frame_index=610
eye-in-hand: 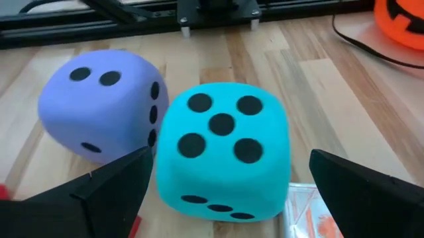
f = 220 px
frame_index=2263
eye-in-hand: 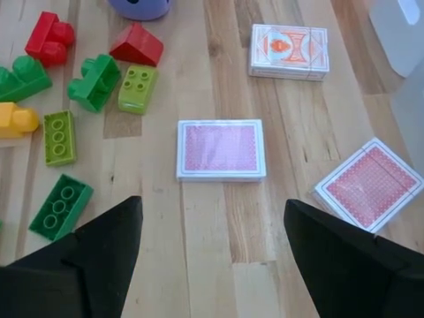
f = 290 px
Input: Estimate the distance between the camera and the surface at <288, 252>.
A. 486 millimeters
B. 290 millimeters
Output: B. 290 millimeters
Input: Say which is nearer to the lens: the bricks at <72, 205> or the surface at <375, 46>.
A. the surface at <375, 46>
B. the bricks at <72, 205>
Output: B. the bricks at <72, 205>
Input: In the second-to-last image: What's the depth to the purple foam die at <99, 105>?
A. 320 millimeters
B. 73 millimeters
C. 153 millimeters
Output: C. 153 millimeters
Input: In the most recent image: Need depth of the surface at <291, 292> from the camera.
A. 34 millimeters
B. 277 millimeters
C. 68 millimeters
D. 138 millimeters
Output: B. 277 millimeters
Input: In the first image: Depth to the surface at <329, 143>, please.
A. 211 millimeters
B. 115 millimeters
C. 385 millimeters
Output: A. 211 millimeters
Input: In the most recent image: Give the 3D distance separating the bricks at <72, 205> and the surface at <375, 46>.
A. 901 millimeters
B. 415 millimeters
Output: B. 415 millimeters
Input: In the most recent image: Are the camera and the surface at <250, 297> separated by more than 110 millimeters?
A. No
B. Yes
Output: B. Yes
